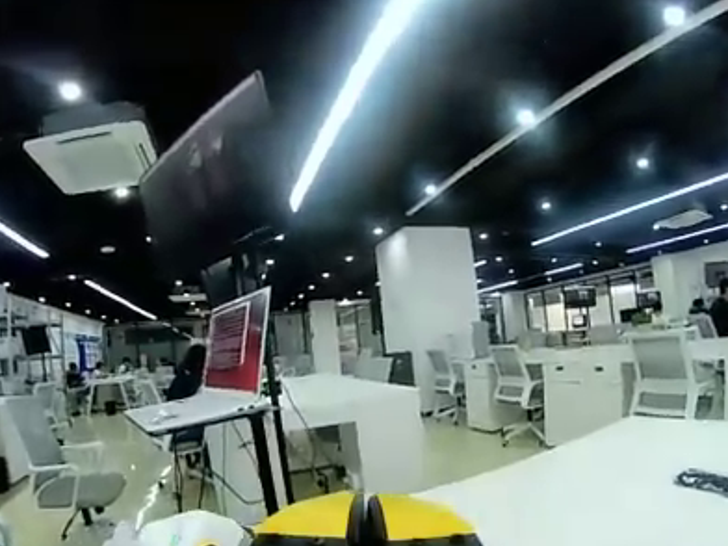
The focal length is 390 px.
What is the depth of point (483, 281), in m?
5.217
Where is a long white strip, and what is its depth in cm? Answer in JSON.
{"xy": [522, 130], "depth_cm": 289.4}
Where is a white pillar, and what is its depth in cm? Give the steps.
Location: (424, 264)
Edges: (382, 322), (478, 313)
Span in the image = √((478 − 382)² + (322 − 313)²) = 96 px
True span ≈ 122.5 cm
Distance = focal length × true span / span in the image = 390 × 122.5 / 96 = 497.7 cm
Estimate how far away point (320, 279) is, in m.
5.284
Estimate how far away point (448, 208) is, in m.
4.822
